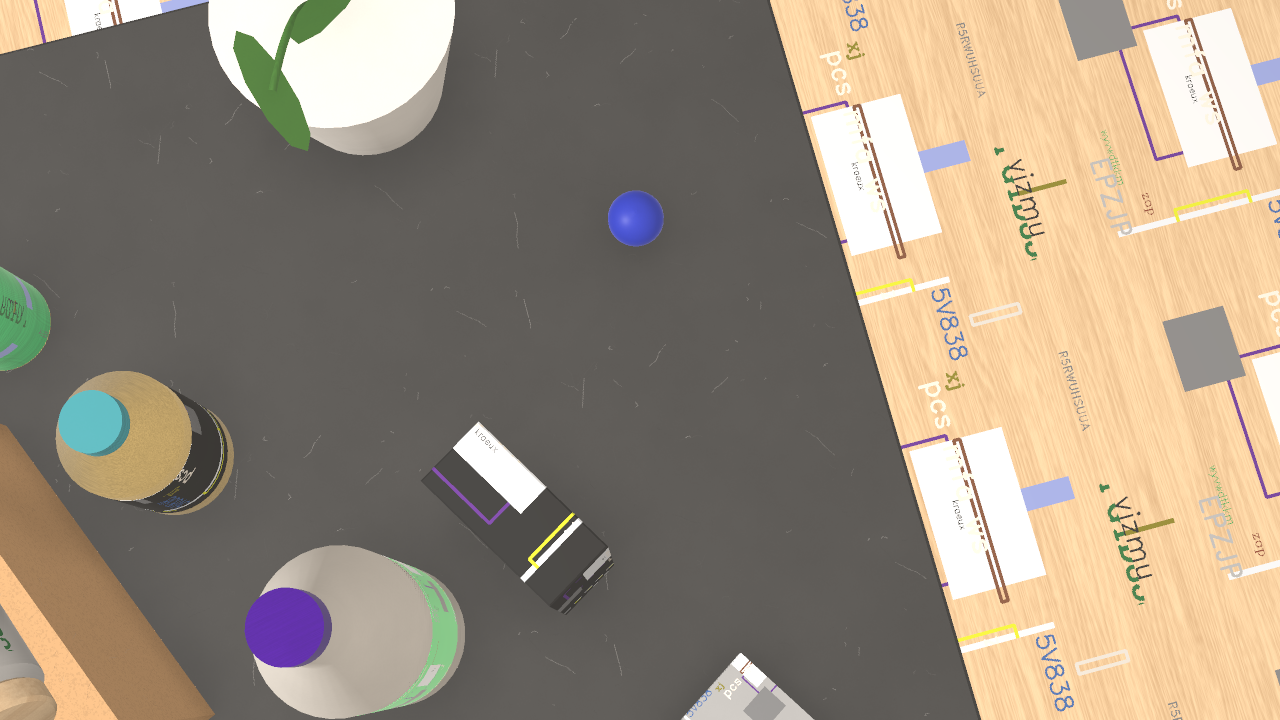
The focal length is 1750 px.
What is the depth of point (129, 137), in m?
1.004
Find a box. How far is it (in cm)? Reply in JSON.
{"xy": [520, 519], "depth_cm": 79.6}
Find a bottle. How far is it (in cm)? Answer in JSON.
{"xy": [354, 633], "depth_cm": 72.3}
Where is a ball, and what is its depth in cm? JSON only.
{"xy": [635, 218], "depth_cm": 96.3}
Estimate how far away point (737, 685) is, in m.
0.940
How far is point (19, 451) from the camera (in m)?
0.962
